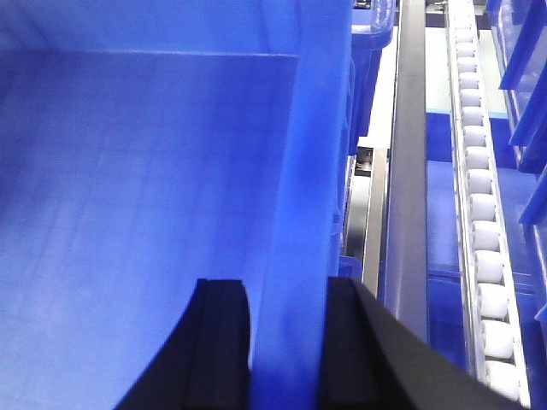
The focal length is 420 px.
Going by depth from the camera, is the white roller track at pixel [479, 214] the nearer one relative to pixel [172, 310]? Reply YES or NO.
NO

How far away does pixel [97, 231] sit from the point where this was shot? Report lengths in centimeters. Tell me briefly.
Close to 29.3 cm.

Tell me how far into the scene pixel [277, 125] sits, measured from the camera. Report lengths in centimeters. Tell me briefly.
Estimated at 31.0 cm.

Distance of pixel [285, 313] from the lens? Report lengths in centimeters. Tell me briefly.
10.5 cm.

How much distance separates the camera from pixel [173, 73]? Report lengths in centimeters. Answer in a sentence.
The camera is 33.5 cm from pixel [173, 73].

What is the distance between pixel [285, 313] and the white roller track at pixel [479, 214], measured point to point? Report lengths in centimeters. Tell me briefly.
Roughly 41.8 cm in a straight line.

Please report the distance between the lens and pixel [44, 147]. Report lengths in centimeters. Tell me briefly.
Close to 33.1 cm.

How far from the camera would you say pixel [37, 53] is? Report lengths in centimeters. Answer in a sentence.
That's 36.7 cm.

